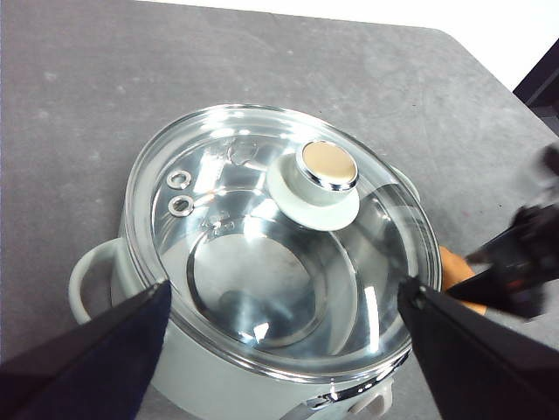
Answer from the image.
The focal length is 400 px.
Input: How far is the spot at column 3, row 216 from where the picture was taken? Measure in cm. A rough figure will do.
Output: 37 cm
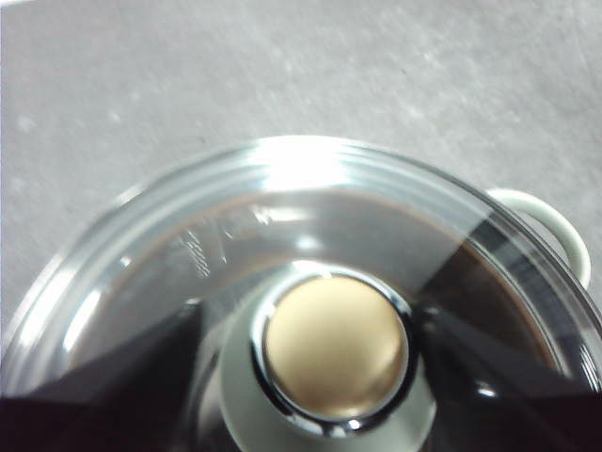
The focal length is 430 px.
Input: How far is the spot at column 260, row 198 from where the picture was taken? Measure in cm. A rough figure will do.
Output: 21 cm
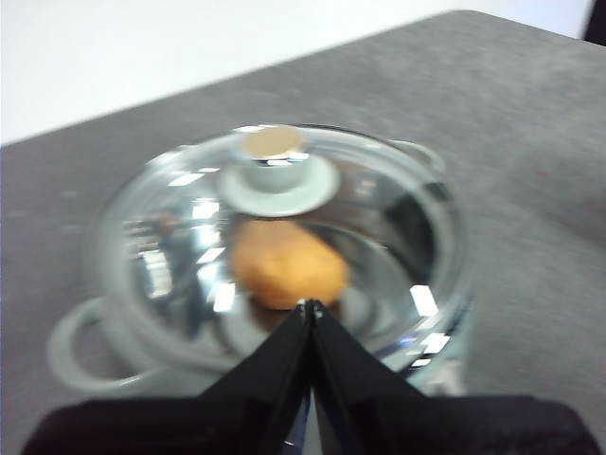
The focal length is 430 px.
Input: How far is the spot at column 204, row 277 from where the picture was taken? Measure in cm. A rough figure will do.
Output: 34 cm
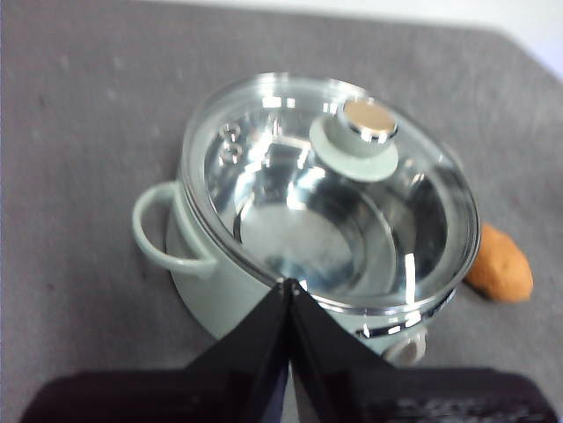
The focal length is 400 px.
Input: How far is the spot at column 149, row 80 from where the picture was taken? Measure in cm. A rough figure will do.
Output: 53 cm
